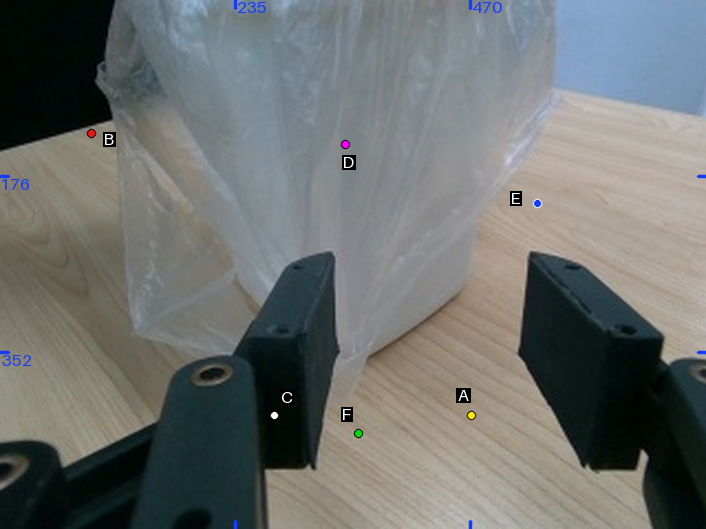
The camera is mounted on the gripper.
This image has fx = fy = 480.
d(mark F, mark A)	4.6 cm
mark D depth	14.5 cm
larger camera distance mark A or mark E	mark E
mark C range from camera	7.6 cm
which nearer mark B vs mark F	mark F
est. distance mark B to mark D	46.5 cm
